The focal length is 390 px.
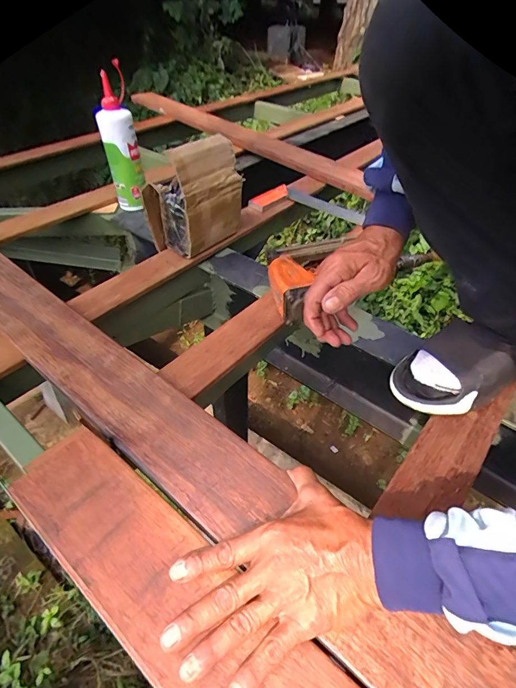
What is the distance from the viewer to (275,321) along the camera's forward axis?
560 millimetres

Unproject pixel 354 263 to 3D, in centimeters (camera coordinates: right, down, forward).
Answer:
(9.4, -7.8, 37.8)

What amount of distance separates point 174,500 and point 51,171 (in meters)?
1.060

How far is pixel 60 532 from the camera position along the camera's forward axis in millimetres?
332

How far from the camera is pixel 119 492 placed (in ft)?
1.172

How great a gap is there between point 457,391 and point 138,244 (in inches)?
28.27

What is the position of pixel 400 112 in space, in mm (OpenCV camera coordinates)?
(94, -153, 257)

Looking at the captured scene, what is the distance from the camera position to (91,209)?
81.5 cm

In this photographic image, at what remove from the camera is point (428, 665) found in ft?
0.890

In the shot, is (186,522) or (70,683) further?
(70,683)

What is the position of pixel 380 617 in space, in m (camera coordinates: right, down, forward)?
(0.091, 0.204, 0.290)

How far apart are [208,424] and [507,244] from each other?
0.324m

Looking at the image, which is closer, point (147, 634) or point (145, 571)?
point (147, 634)

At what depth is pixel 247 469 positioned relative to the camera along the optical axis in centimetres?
37.3

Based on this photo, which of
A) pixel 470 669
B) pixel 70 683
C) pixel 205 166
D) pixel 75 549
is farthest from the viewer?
pixel 70 683

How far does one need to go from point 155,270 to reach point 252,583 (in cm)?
49.5

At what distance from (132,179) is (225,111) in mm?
871

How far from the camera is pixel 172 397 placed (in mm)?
437

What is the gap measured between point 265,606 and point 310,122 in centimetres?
140.2

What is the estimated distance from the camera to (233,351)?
516 millimetres

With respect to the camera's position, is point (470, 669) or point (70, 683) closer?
point (470, 669)

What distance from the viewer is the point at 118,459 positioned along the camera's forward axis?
0.382m

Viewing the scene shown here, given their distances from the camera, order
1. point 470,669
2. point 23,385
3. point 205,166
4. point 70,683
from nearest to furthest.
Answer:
point 470,669, point 23,385, point 205,166, point 70,683
